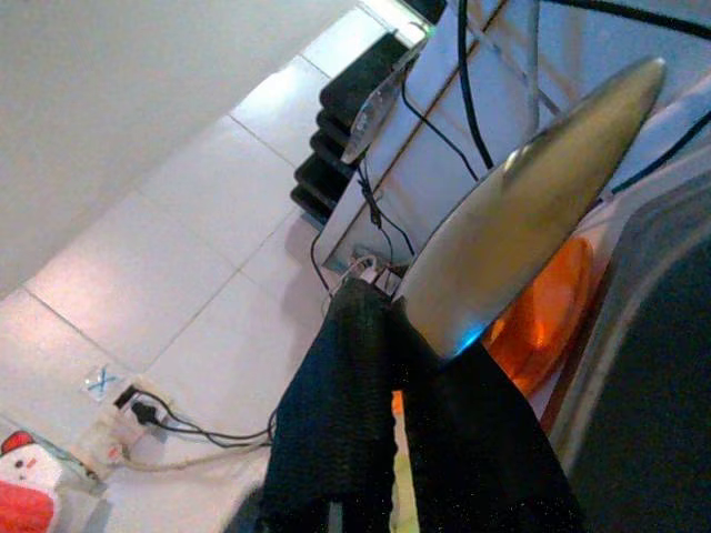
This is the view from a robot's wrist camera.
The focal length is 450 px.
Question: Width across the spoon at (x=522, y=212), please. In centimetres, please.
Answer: Roughly 1.5 centimetres

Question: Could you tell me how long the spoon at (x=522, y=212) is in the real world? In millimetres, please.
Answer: Roughly 55 millimetres

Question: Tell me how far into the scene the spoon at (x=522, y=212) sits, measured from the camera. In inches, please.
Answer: Roughly 2.5 inches

